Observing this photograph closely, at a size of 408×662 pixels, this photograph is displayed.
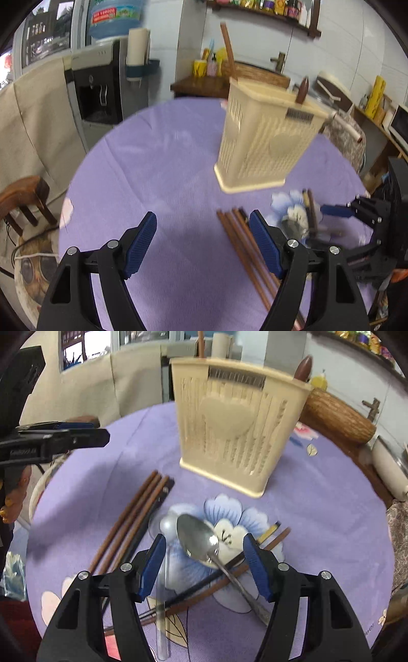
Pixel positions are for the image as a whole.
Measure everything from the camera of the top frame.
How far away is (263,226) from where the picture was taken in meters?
0.090

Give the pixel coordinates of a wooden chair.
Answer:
[26,201]

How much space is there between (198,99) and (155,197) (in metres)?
0.383

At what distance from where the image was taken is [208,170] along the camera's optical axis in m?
0.266

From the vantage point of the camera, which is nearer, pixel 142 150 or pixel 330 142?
pixel 142 150

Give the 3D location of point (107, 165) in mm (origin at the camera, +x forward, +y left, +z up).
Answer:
(243, 172, 11)

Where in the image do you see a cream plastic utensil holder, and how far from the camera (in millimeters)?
(265, 137), 170 millimeters

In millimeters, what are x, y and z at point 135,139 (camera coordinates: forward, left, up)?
(300, 143, 67)

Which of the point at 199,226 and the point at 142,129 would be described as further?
the point at 142,129

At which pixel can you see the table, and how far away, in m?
(158, 162), 0.263 m

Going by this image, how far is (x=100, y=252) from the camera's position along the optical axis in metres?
0.058

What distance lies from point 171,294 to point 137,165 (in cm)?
20.6

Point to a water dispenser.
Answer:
[100,84]

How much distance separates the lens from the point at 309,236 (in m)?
0.194

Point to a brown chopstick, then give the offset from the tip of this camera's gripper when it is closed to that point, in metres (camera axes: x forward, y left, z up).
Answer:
(228, 49), offset (0.014, -0.030, 0.183)

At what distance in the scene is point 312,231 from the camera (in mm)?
199

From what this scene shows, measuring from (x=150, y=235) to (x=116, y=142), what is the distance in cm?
26.4

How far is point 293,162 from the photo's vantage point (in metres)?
0.228

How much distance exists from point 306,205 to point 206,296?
22.6cm

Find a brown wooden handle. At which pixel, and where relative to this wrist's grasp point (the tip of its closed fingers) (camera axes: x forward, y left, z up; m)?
[302,89], offset (0.049, -0.152, 0.159)

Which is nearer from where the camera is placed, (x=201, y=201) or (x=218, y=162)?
(x=201, y=201)

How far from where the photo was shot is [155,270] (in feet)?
0.481

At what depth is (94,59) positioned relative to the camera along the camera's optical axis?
398mm
